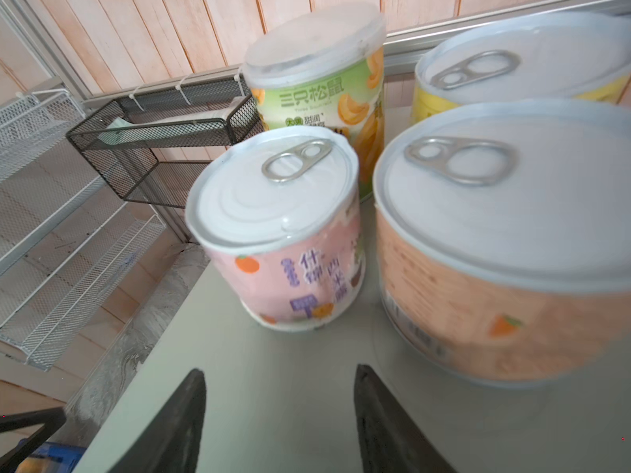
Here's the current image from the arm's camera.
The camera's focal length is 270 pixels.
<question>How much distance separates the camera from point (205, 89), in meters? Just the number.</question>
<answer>0.350</answer>
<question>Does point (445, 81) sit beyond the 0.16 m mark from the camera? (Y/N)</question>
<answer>N.</answer>
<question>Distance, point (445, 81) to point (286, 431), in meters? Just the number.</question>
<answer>0.156</answer>
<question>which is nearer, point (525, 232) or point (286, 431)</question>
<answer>point (525, 232)</answer>
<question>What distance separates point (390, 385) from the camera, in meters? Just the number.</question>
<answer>0.112</answer>
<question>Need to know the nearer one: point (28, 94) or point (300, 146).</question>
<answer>point (300, 146)</answer>
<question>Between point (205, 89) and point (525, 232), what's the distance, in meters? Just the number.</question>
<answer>0.395</answer>
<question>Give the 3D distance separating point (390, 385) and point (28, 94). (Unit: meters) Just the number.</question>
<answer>0.658</answer>
